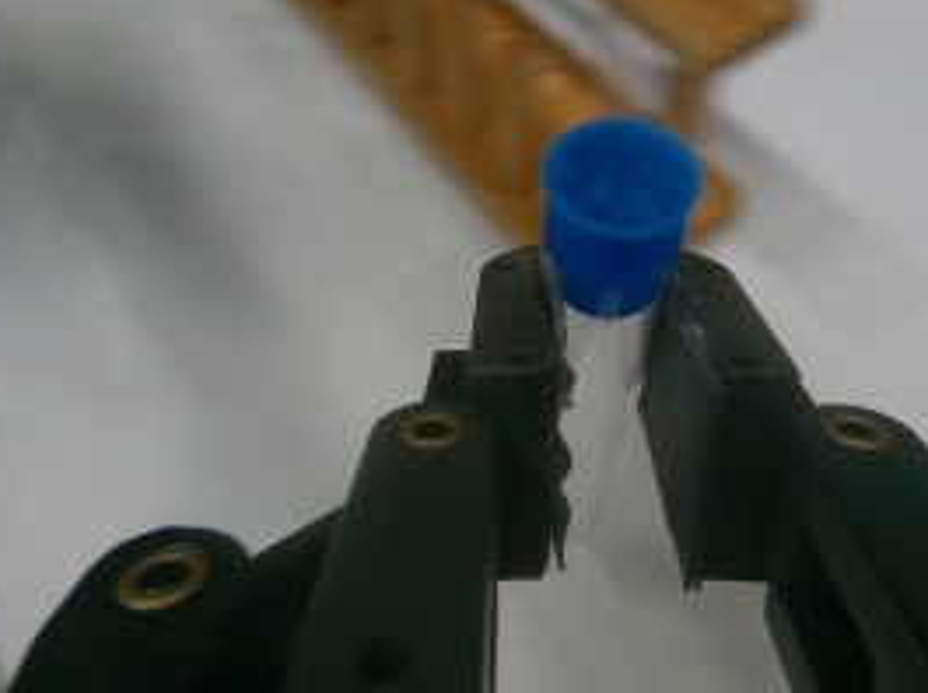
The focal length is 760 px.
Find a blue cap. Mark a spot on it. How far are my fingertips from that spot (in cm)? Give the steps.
Where the fingertips would meet: pixel (584, 316), depth ≈ 11.2 cm
Blue cap: pixel (621, 173), depth ≈ 6.7 cm
Ahead = object depth − fingertip depth = 6.7 − 11.2 = -4.5 cm
Right of the fingertips ≈ 0.0 cm
Down from the fingertips ≈ -1.5 cm
Total distance = √(ahead² + right² + down²) = √((-4.5)² + 0.0² + (-1.5)²) = 4.7 cm
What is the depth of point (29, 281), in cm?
24.2
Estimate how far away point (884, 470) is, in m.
0.07
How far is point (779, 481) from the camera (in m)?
0.07
